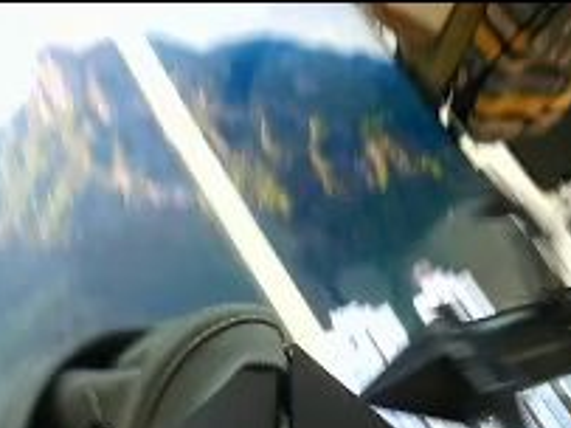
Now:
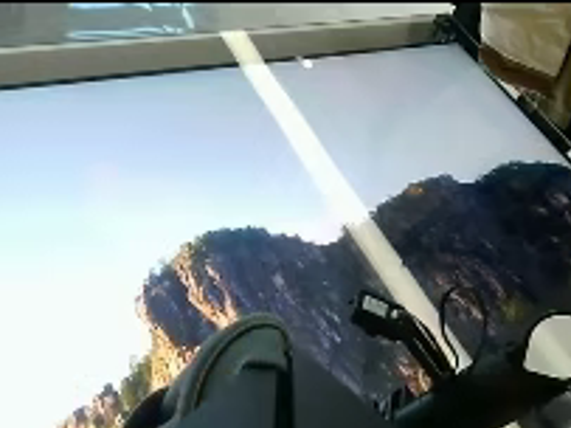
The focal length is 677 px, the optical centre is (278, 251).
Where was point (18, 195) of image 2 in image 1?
out of view
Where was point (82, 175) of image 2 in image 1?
out of view
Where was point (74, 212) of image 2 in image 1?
out of view
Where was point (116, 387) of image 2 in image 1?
out of view
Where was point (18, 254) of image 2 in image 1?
out of view
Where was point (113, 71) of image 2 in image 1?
out of view
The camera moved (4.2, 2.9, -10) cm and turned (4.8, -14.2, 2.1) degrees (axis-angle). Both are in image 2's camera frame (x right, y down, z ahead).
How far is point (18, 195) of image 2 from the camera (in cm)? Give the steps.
Match in image 1: out of view, so can't triangulate
Estimated depth ≈ 78.6 cm
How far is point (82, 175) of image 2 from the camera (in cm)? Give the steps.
Match in image 1: out of view, so can't triangulate
Estimated depth ≈ 82.8 cm
